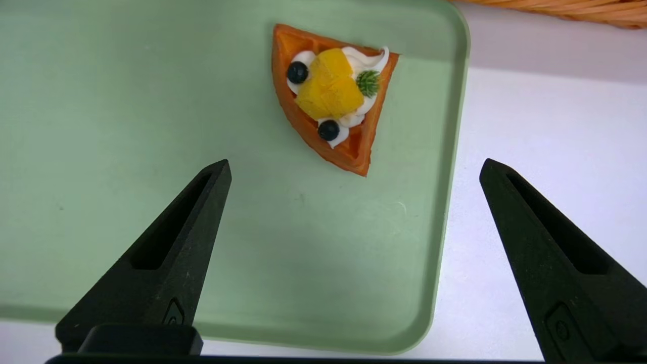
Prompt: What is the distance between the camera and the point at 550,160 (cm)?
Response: Estimated at 25.2 cm.

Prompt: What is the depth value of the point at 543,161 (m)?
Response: Roughly 0.252 m.

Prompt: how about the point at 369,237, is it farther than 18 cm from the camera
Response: Yes

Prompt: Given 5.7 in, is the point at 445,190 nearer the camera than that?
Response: No

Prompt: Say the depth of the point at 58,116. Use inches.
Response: Its depth is about 9.6 in.

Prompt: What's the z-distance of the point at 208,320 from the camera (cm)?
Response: Roughly 25.8 cm from the viewpoint.

